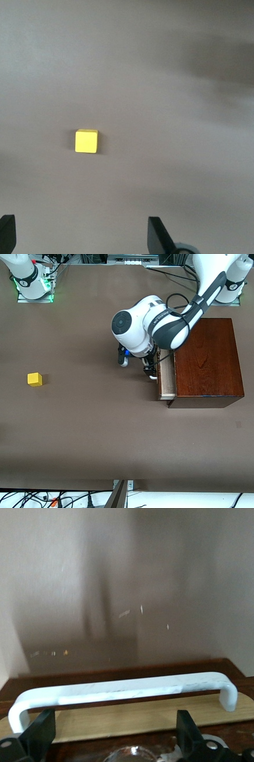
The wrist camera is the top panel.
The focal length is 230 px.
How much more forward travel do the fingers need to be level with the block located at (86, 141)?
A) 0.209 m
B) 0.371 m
B)
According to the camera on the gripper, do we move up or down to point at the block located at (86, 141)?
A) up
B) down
A)
